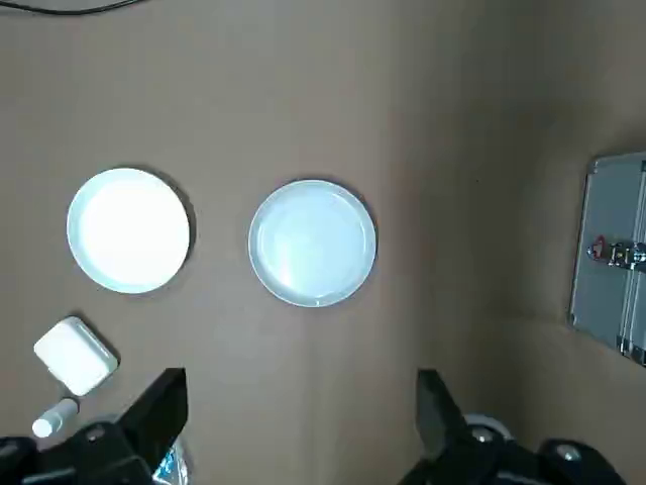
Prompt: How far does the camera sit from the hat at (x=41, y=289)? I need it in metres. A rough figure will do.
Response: I can't spot any hat.

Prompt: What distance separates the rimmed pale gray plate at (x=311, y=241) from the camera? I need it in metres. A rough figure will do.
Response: Roughly 0.58 m.

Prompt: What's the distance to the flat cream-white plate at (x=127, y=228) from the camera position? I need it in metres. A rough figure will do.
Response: Roughly 0.58 m.

